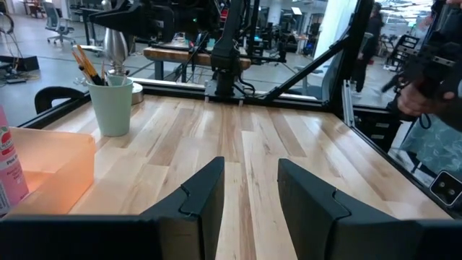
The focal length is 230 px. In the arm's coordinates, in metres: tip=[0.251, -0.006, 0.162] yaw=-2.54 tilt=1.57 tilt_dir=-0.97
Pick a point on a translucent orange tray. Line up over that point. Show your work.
Translucent orange tray: pixel (55, 152)
Spot straight below the gripper: below the picture
Error right in the picture ≈ -0.263 m
Error up in the picture ≈ 0.214 m
Picture right, in the arm's axes = (cos(yaw), sin(yaw)) = (cos(-2.54), sin(-2.54)) = (-0.824, -0.566)
Picture up, in the arm's axes = (-sin(yaw), cos(yaw)) = (0.566, -0.824)
Move = error right × picture right + error up × picture up = -0.263 × (-0.824, -0.566) + 0.214 × (0.566, -0.824) = (0.338, -0.027) m
New position = tip + move = (0.251, -0.006) + (0.338, -0.027) = (0.589, -0.033) m
Length of the move = √(0.338² + (-0.027)²) = 0.339 m
Lined up to begin with (within 0.02 m)? 0.339 ≥ 0.02, so no
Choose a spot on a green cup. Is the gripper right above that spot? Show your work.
Green cup: pixel (111, 97)
Spot straight below the gripper: below the picture
Error right in the picture ≈ -0.233 m
Error up in the picture ≈ 0.334 m
Picture right, in the arm's axes = (cos(yaw), sin(yaw)) = (cos(-2.54), sin(-2.54)) = (-0.824, -0.566)
Picture up, in the arm's axes = (-sin(yaw), cos(yaw)) = (0.566, -0.824)
Move = error right × picture right + error up × picture up = -0.233 × (-0.824, -0.566) + 0.334 × (0.566, -0.824) = (0.381, -0.143) m
New position = tip + move = (0.251, -0.006) + (0.381, -0.143) = (0.632, -0.149) m
Length of the move = √(0.381² + (-0.143)²) = 0.407 m
Lined up (within 0.02 m)? 0.407 ≥ 0.02, so no
